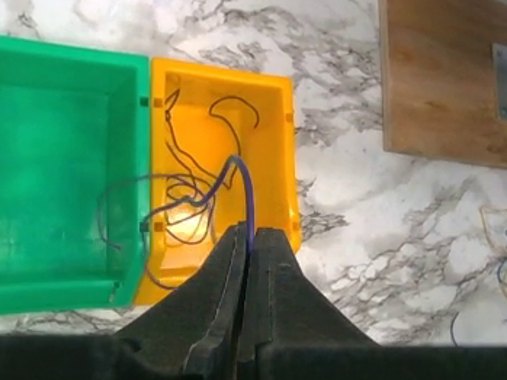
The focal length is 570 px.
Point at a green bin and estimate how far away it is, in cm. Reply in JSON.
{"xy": [53, 118], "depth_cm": 44.3}
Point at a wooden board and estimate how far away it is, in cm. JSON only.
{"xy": [440, 28], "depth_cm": 67.3}
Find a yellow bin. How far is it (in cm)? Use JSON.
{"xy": [214, 112], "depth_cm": 51.4}
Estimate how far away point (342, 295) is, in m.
0.558
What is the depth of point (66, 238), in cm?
43.4
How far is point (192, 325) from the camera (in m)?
0.082
